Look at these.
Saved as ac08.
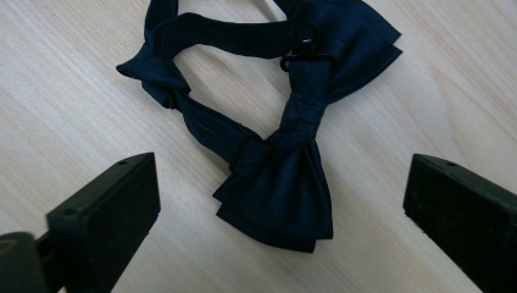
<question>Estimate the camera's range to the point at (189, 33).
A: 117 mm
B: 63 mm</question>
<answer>A</answer>
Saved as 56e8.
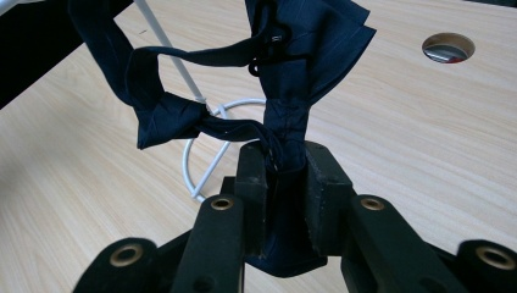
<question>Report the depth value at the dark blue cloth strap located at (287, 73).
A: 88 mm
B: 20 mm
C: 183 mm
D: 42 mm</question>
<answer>A</answer>
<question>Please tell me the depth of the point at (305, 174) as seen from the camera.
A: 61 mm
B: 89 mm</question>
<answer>B</answer>
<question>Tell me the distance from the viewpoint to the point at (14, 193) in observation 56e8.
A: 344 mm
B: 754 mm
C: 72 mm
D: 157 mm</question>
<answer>A</answer>
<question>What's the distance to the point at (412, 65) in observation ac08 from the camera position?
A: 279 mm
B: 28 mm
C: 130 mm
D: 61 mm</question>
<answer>C</answer>
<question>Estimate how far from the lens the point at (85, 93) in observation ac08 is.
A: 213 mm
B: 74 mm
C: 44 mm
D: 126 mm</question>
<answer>D</answer>
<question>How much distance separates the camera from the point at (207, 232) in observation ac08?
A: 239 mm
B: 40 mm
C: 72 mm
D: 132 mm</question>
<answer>D</answer>
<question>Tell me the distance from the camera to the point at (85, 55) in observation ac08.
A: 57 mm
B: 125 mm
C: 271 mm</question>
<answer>B</answer>
